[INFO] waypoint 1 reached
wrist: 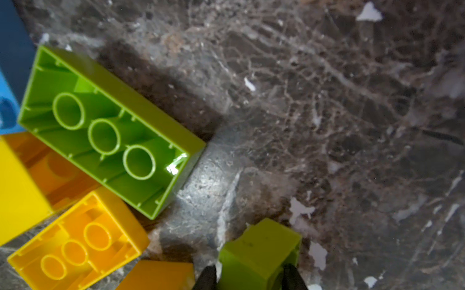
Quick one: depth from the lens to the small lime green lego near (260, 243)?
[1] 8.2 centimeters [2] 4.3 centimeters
[1]
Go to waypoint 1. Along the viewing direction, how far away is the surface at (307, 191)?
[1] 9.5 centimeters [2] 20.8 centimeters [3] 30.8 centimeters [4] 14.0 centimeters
[1]
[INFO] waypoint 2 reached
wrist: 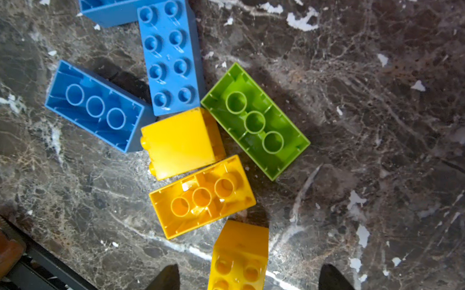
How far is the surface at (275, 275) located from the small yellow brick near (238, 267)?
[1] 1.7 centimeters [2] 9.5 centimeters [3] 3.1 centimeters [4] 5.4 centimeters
[4]
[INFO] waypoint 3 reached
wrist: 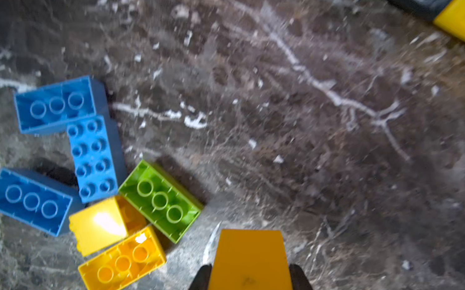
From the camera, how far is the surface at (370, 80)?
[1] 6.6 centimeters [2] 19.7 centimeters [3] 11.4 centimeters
[2]
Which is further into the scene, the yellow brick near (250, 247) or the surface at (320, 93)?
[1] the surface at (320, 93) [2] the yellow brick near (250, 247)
[1]
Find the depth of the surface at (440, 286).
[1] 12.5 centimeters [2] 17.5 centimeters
[2]
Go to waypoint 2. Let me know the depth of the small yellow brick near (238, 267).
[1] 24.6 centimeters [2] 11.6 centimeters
[2]
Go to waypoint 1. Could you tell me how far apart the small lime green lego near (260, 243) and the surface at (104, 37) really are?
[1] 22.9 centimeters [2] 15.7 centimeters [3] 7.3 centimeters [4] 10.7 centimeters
[4]
